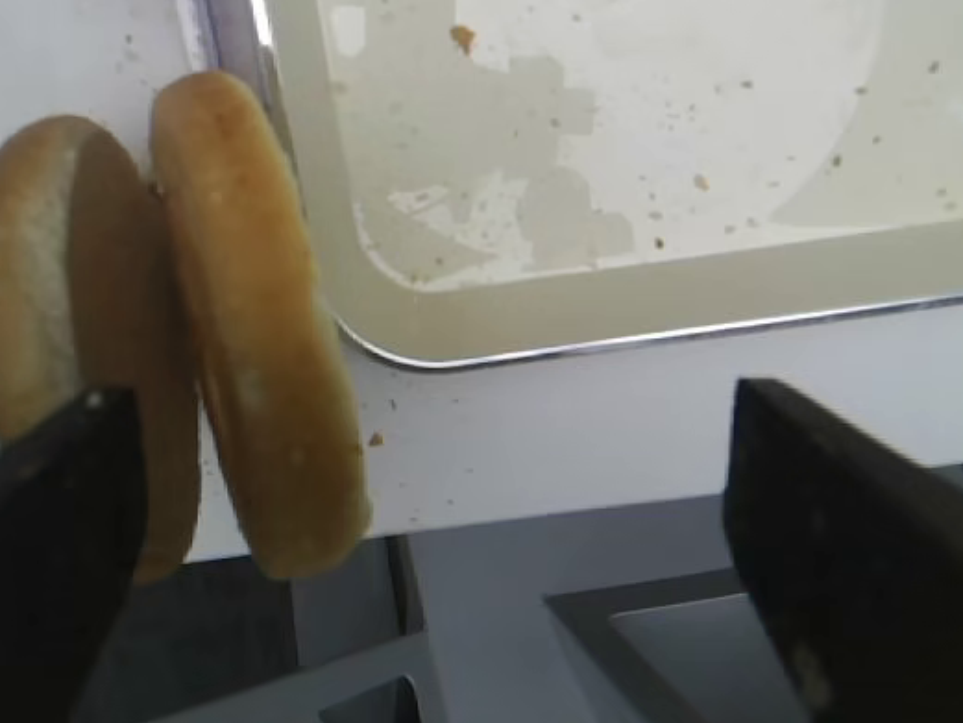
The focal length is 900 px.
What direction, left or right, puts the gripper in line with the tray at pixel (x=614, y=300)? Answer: Right, that's it.
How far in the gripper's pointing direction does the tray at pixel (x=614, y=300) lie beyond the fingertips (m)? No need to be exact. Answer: 0.09 metres in the pointing direction.
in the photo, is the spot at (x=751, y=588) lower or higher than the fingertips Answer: The spot at (x=751, y=588) is lower in the photo.
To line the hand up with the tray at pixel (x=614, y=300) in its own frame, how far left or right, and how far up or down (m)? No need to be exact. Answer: You'd move 0.04 metres to the right and 0.02 metres down.
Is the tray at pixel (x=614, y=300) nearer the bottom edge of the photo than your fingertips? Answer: No.
